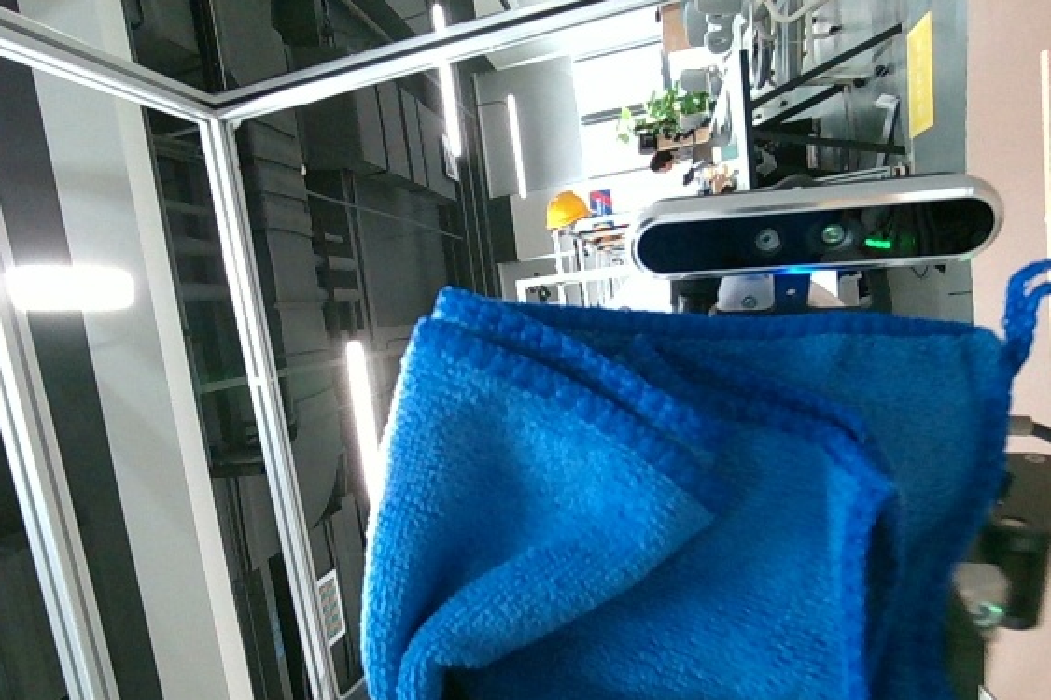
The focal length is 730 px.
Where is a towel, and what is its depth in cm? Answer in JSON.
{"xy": [684, 531], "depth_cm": 12.3}
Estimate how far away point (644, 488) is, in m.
0.12
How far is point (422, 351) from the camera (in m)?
0.13
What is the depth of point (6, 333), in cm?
81.0
